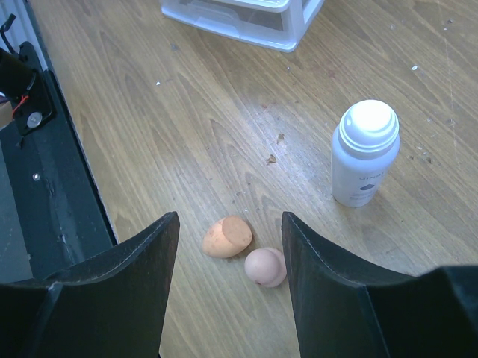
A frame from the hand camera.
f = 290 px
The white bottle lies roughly 9 centimeters from the fingertips.
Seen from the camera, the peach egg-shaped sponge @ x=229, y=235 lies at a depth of 29 centimeters.
